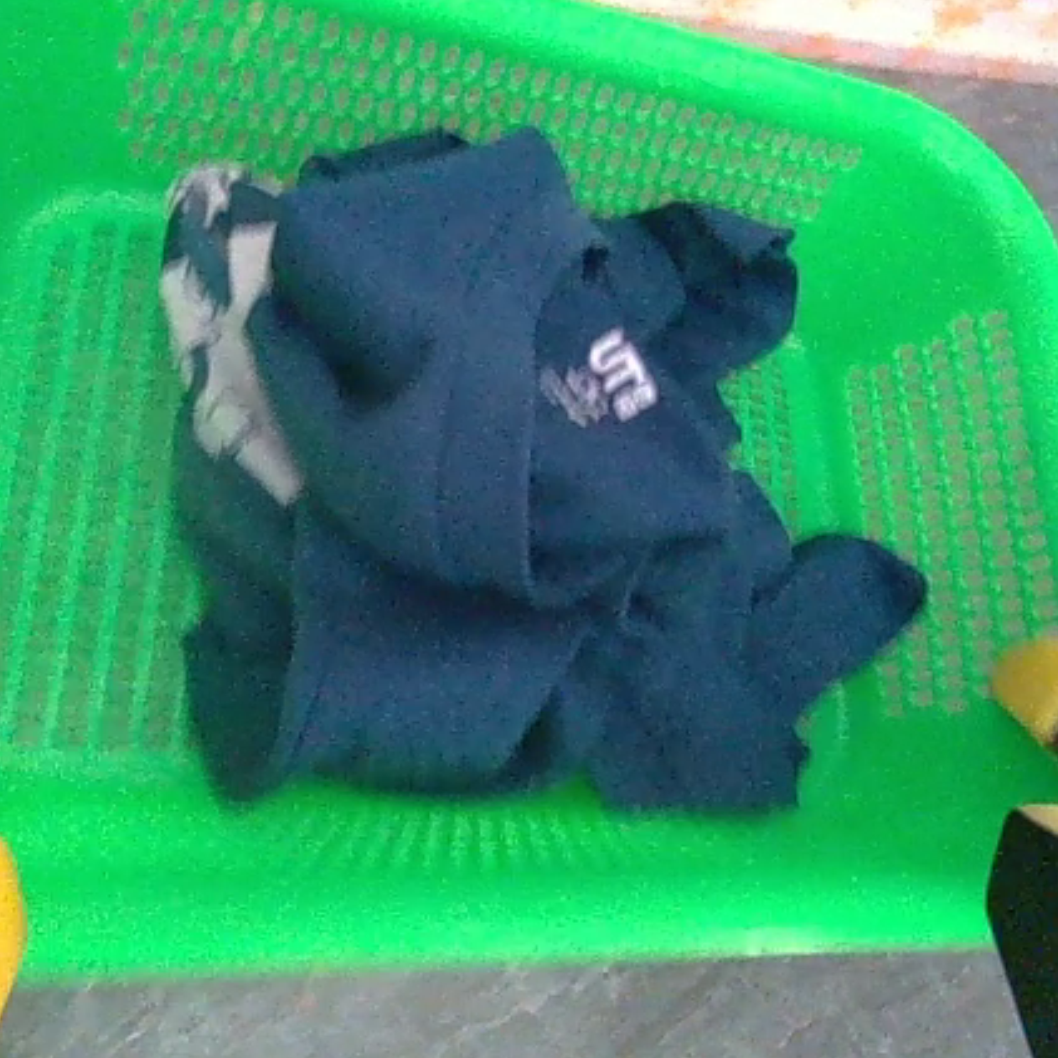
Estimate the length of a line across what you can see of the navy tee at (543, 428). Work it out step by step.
True span ~ 18.9 cm
Endpoints: (535, 131), (553, 779)
Span in pixels = sqrt((553 - 535)**2 + (779 - 131)**2) = 648 px
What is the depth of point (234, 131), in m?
0.313
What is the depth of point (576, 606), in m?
0.268
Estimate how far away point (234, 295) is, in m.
0.277
